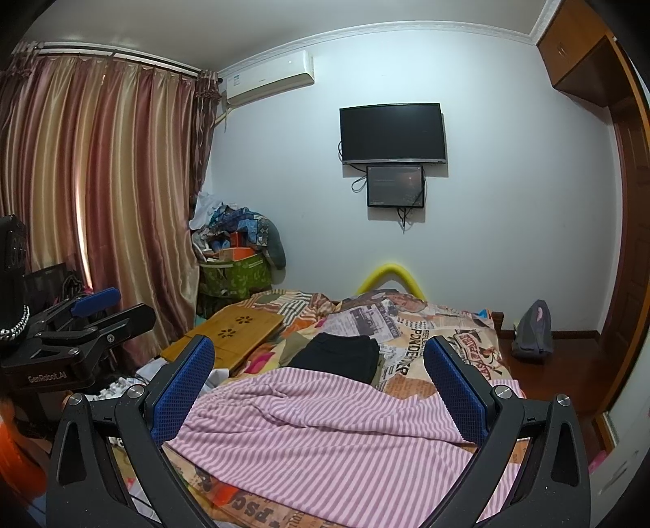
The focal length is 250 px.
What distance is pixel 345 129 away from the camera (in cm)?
159.1

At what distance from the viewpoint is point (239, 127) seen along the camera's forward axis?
199.2 cm

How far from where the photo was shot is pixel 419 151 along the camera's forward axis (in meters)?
1.431

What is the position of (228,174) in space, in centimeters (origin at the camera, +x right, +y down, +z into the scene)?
(-83.6, -88.7, 213.9)

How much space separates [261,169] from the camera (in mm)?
2001

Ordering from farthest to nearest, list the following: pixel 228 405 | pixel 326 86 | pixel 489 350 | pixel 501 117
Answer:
pixel 326 86 > pixel 501 117 > pixel 489 350 > pixel 228 405

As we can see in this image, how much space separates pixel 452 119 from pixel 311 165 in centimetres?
112.2

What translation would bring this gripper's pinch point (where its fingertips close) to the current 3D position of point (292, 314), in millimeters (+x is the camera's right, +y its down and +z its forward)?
(-132, 196, 1155)

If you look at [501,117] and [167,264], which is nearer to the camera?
[501,117]

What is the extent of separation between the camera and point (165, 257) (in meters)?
1.679

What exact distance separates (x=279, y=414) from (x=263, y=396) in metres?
0.067

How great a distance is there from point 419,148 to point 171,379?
1748mm

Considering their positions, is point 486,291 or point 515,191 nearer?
point 515,191

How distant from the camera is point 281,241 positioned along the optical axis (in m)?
2.081

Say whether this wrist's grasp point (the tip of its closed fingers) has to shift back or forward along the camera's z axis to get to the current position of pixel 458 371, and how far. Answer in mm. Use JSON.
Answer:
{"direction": "back", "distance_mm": 46}

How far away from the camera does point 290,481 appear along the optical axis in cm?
29.7

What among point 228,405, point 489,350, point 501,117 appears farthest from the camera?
point 501,117

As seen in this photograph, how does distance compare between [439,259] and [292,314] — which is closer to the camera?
[292,314]

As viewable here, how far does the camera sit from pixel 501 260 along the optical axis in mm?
1429

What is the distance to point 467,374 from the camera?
0.260 feet

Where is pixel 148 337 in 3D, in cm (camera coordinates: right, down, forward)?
(-121.0, 48.7, 144.9)

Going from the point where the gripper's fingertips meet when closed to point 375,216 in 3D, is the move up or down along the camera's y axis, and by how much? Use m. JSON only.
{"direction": "up", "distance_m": 0.415}

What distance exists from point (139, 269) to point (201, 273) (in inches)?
21.81

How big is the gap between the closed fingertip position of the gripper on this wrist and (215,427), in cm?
46.6

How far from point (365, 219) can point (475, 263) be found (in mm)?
868

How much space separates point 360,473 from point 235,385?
38.1cm

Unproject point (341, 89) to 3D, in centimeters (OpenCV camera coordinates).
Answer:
(18.4, -137.9, 156.2)
